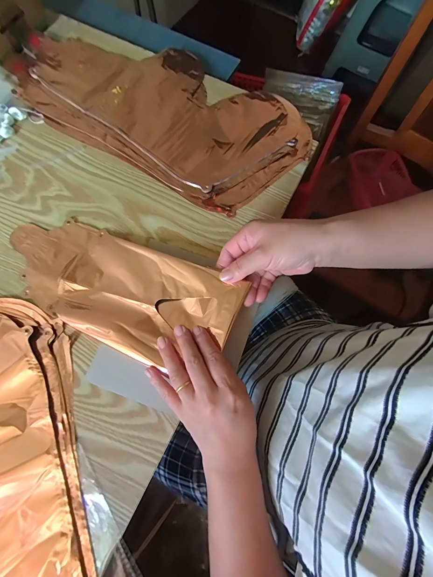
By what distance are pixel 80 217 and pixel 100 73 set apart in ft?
0.830

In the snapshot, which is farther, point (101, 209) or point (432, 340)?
point (101, 209)

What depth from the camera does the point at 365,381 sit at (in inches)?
9.26

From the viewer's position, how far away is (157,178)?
15.68 inches

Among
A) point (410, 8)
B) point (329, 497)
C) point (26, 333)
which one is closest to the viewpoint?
point (329, 497)

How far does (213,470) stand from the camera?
0.881 feet

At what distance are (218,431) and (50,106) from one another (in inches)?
20.65

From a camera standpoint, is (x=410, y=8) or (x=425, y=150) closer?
(x=425, y=150)

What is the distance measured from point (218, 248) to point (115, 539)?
337mm

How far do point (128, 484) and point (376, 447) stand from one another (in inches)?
9.71

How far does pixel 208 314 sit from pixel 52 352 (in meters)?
0.192

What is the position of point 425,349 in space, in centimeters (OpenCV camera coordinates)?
(16.8, 4.9, 22.0)

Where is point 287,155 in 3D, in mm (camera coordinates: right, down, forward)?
(107, -201, 413)

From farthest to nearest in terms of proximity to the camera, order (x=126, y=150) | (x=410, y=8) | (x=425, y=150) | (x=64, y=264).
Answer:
(x=410, y=8) > (x=425, y=150) > (x=126, y=150) > (x=64, y=264)

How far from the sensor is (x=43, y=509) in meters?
0.276

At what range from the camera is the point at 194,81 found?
453 mm

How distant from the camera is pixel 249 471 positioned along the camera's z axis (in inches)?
10.50

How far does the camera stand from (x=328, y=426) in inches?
9.46

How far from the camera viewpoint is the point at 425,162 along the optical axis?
810 mm

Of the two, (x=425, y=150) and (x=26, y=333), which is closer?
(x=26, y=333)

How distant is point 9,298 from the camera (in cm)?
34.2

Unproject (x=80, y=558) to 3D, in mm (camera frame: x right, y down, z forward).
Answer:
(-134, 265, 268)

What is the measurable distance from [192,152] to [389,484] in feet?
1.410
